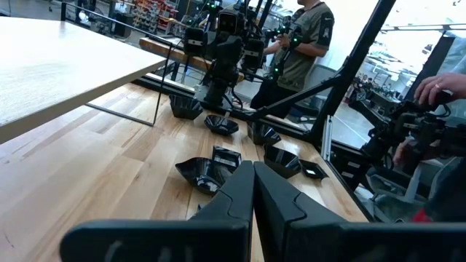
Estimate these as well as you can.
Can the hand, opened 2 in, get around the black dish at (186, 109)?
no
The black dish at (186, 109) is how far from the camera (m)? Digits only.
0.625
